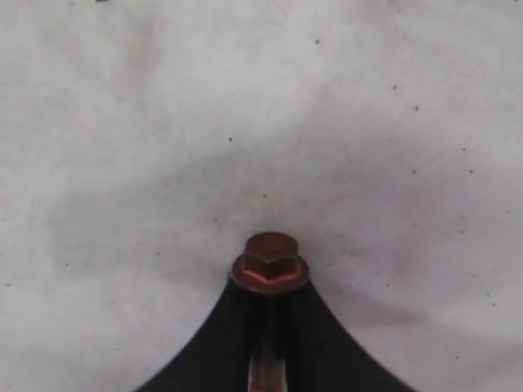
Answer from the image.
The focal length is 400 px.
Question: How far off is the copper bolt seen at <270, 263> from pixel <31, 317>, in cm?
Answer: 7.4

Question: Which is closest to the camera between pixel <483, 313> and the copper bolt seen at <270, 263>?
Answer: copper bolt seen at <270, 263>

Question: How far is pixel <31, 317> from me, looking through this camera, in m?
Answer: 0.120

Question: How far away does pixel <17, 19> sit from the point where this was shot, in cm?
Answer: 9.3

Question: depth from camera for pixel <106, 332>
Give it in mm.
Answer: 124

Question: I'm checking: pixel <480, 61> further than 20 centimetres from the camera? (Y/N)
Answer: N

